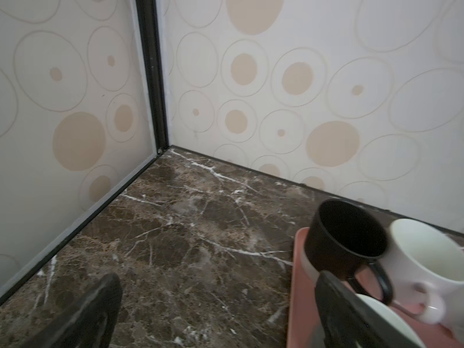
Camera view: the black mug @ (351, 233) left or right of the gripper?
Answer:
Relative to the end effector, the black mug @ (351, 233) falls on the right.
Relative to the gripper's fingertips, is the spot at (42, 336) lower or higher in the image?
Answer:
In the image, the spot at (42, 336) appears lower than the gripper's fingertips.
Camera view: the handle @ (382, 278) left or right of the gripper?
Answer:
Relative to the end effector, the handle @ (382, 278) falls on the right.
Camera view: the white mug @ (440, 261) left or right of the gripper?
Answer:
Relative to the end effector, the white mug @ (440, 261) falls on the right.
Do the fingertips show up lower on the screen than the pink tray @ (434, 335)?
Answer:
No.
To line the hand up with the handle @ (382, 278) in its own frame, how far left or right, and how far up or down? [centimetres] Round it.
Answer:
In the gripper frame, pointing the fingers straight at the handle @ (382, 278) calls for a shift of 19 cm to the right and 11 cm down.
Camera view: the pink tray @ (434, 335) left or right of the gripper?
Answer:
Relative to the end effector, the pink tray @ (434, 335) falls on the right.
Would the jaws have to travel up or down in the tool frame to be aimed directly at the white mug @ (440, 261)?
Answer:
To aim directly at the white mug @ (440, 261), the end effector must shift, in its own frame, down.
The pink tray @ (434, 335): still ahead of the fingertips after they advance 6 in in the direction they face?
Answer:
No
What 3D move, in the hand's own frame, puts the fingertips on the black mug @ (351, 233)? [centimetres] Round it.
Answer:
Using the gripper's own axes, the move from the fingertips to the black mug @ (351, 233) is 20 cm to the right, 12 cm down and 16 cm forward.
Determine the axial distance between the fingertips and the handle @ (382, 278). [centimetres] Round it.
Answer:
Measured along the approach axis, the fingertips are short of the handle @ (382, 278) by 8 cm.
